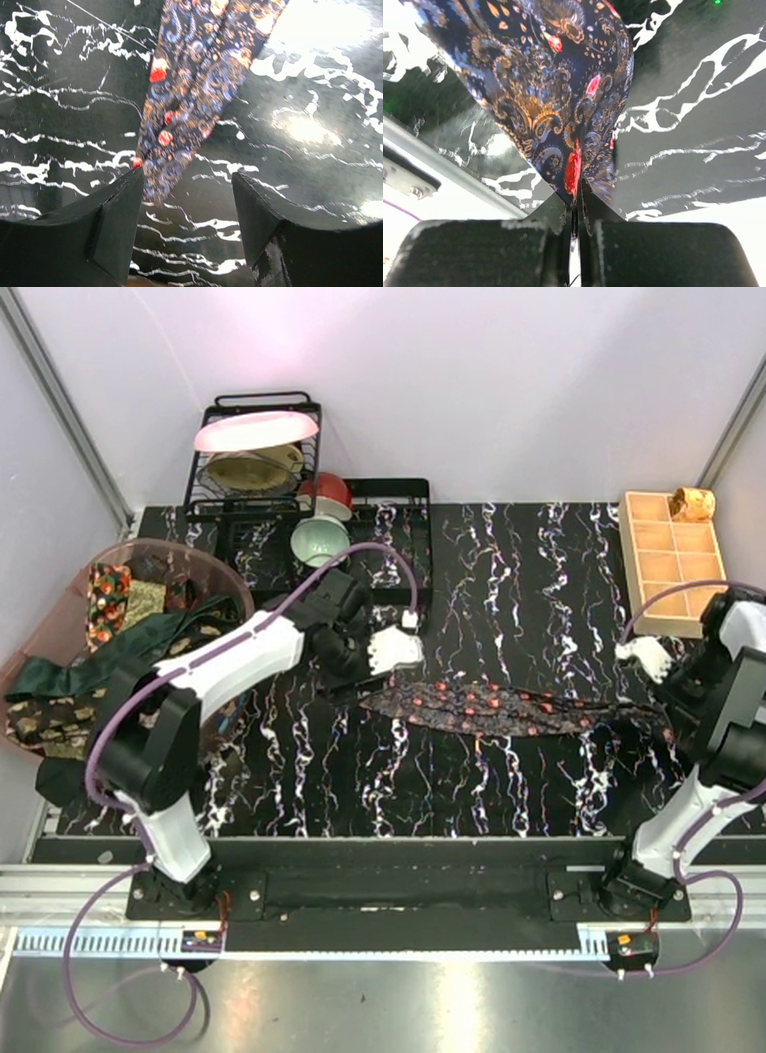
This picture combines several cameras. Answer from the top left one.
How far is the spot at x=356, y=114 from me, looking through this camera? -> 0.177 m
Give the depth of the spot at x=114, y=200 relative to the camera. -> 0.091 m
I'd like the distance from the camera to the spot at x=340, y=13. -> 0.152 m
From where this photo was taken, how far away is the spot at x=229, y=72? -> 0.174 m
